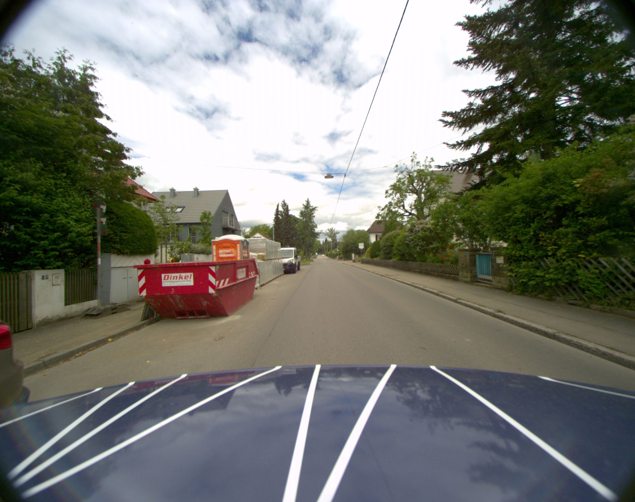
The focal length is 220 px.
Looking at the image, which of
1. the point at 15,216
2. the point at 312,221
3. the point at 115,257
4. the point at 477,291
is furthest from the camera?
the point at 312,221

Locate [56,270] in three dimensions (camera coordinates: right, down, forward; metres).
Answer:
(-5.78, 0.37, 4.92)

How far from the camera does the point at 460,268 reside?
9371 millimetres

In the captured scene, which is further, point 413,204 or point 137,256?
point 413,204

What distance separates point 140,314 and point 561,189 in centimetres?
1111

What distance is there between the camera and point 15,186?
4.14 meters

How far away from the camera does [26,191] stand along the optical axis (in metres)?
4.44

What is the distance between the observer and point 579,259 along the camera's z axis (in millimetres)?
5074

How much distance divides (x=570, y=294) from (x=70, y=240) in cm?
1165

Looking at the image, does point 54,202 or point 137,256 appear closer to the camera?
point 54,202

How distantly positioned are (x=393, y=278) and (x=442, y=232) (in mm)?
3484

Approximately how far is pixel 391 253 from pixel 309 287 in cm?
1216

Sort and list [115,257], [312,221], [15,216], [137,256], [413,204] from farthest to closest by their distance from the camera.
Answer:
[312,221], [413,204], [137,256], [115,257], [15,216]

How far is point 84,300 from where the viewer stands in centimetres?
568

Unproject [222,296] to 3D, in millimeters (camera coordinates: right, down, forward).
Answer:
(-2296, 1040, 5342)

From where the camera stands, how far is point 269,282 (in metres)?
12.6

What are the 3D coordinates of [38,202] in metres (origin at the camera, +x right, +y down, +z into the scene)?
(-5.79, -1.06, 4.60)

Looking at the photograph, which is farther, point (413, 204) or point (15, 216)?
point (413, 204)

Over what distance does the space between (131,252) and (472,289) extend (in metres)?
11.7

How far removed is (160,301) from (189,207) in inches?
1166

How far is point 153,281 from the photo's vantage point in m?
4.83

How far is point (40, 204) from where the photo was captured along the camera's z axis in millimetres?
4786

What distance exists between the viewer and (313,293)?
919 cm
